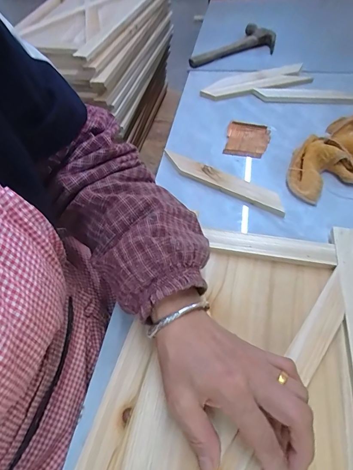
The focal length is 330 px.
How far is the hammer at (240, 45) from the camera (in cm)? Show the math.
Opposite edges: (189, 59), (275, 43)
True size parallel to the image plane ≈ 19.9 cm
Apparent size = √((275 − 189)² + (59 − 43)²) = 87 px
Depth = focal length × true size ÷ apparent size = 330 × 19.9 ÷ 87 = 75.5 cm
